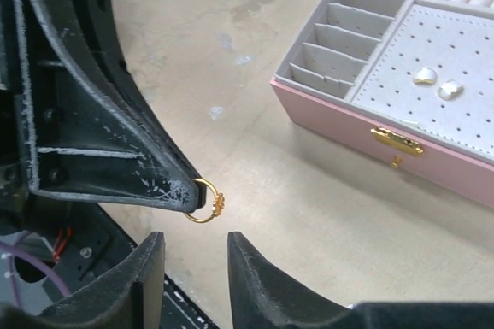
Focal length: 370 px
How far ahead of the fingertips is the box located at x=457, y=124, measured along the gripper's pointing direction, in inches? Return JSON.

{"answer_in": 4.5}

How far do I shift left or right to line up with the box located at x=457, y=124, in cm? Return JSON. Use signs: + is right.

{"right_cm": 17.7}

